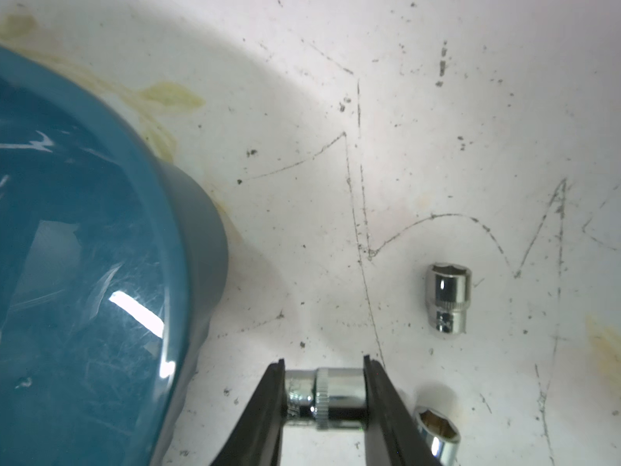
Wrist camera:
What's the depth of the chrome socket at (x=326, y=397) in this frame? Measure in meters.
0.086 meters
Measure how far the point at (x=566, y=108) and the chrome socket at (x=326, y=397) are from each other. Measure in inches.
6.4 inches
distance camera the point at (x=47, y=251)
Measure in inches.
4.9 inches
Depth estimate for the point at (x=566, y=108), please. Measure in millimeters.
120 millimeters
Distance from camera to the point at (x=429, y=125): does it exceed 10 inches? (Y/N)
N
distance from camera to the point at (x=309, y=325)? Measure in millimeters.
127 millimeters
